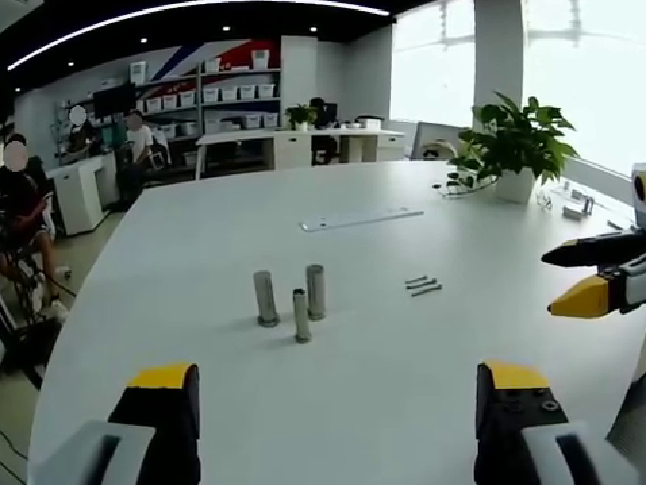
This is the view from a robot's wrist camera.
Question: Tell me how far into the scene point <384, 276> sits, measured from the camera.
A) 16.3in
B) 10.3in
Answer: A

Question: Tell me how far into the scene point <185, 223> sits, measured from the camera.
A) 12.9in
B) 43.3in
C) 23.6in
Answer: C

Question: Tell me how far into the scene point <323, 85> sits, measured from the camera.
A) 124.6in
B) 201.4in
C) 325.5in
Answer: B

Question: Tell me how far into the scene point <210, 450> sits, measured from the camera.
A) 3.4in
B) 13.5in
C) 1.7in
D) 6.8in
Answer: D

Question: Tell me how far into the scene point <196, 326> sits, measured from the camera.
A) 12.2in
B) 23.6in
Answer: A

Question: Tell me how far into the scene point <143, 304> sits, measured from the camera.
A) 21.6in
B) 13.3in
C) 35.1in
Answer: B

